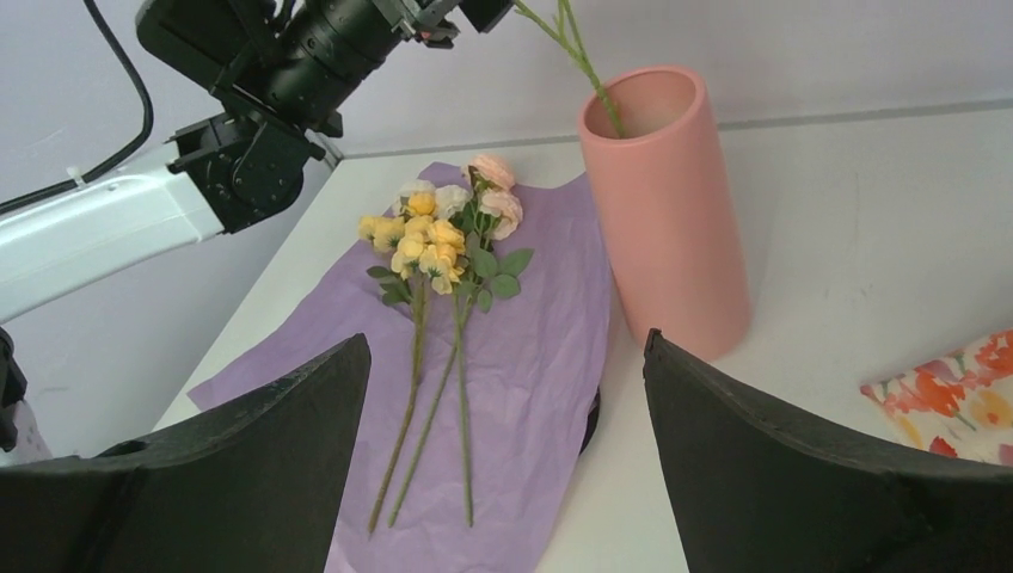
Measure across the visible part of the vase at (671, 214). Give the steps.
Actual size ≈ 9.7 cm
Edges: (602, 231), (732, 201)
Size in pixels = √((732 - 602)² + (231 - 201)²) = 133 px
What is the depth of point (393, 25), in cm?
31.1
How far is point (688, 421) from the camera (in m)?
0.11
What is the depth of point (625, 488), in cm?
46.4
